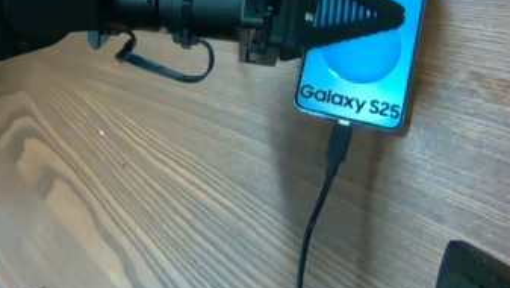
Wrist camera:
The left/right gap between the gripper fingers and the phone at pixel 356,72 measures 9.7 cm right.
The phone at pixel 356,72 appears at a camera distance of 31.6 cm.
